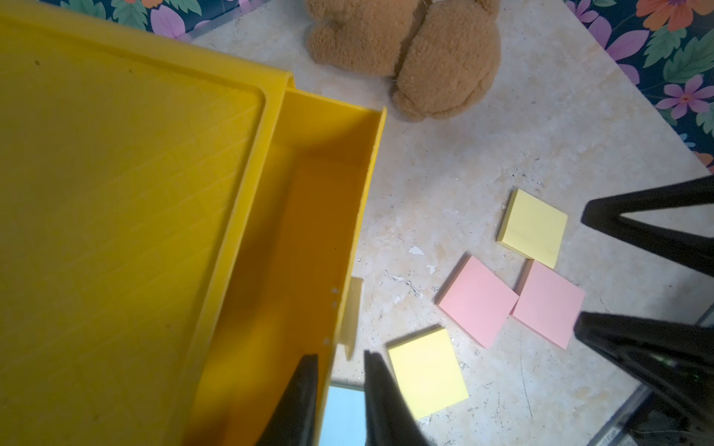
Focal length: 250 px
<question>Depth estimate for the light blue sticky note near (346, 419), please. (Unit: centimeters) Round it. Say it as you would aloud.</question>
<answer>twenty-eight centimetres</answer>
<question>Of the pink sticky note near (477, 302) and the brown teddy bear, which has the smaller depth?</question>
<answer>the brown teddy bear</answer>
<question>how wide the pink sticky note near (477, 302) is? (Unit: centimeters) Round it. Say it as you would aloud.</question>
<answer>eight centimetres</answer>
